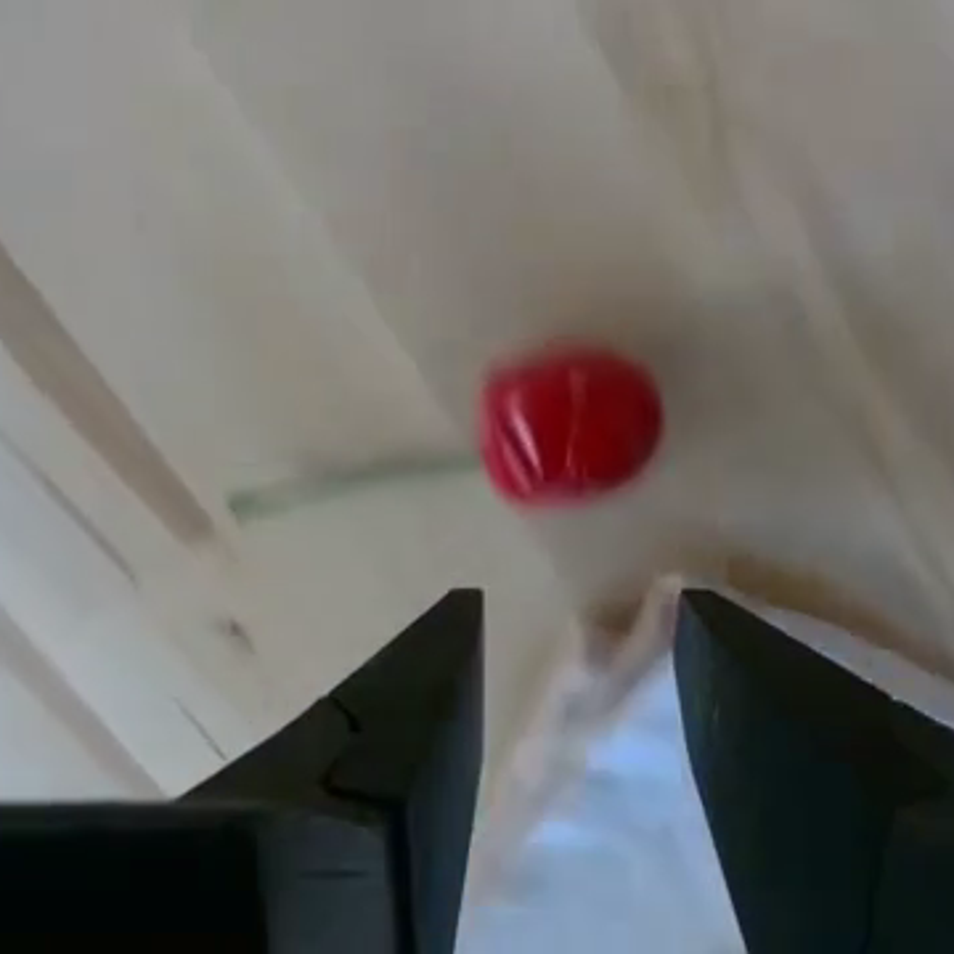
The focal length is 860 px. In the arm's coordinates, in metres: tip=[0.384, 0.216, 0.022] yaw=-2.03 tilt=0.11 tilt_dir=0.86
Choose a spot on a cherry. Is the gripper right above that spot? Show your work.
Cherry: at (568, 422)
Spot straight below the gripper: (603, 535)
Gap right in the image ≈ -0.006 m
Gap up in the image ≈ 0.023 m
Image right, in the arm's axes = (cos(yaw), sin(yaw)) = (cos(-2.03), sin(-2.03)) = (-0.443, -0.896)
Image up, in the arm's axes = (-sin(yaw), cos(yaw)) = (0.896, -0.443)
Move = gap right · image right + gap up · image up = -0.006 · (-0.443, -0.896) + 0.023 · (0.896, -0.443) = (0.023, -0.005) m
Goal = tip + move = (0.384, 0.216) + (0.023, -0.005) = (0.407, 0.211) m
Length of the move = √(0.023² + (-0.005)²) = 0.024 m
Lined up (within 0.02 m)? 0.024 ≥ 0.02, so no
